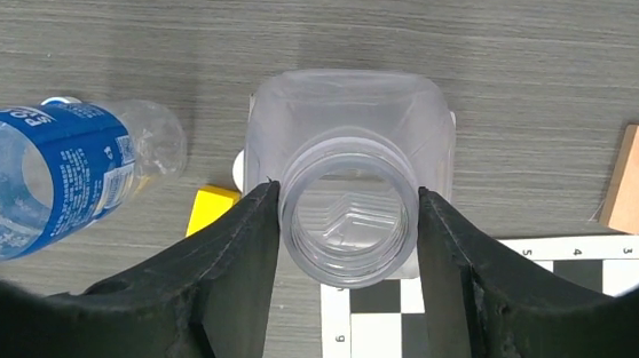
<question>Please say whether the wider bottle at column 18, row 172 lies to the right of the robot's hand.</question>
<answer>no</answer>
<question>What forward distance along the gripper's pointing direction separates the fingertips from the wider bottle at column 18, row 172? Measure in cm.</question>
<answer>2.3</answer>
